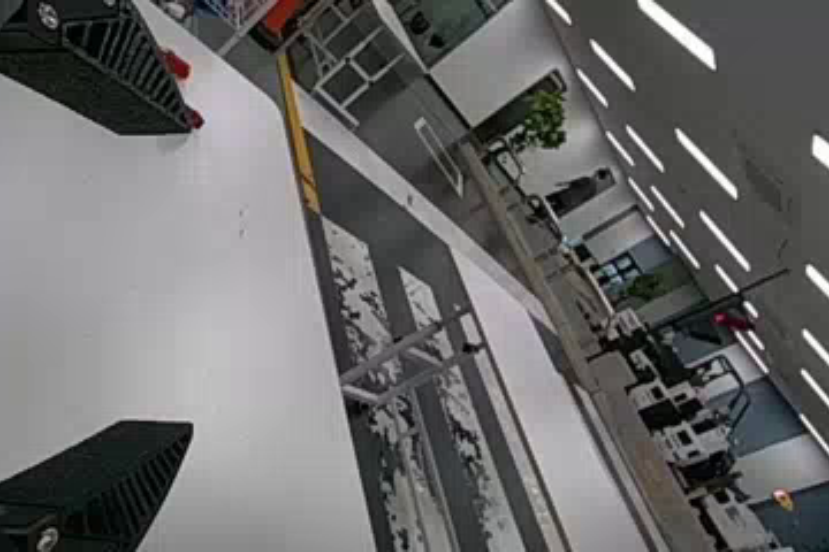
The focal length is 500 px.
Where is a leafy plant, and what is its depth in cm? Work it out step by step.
Position in the image: (542, 134)
Edges: (538, 90), (538, 146)
Size in pixels = 146 − 90 = 56 px
Actual size ≈ 81.0 cm
Distance from the camera = focal length × actual size ÷ size in pixels = 500 × 81.0 ÷ 56 = 723.2 cm
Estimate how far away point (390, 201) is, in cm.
373.8
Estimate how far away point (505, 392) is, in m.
1.186
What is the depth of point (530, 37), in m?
7.187
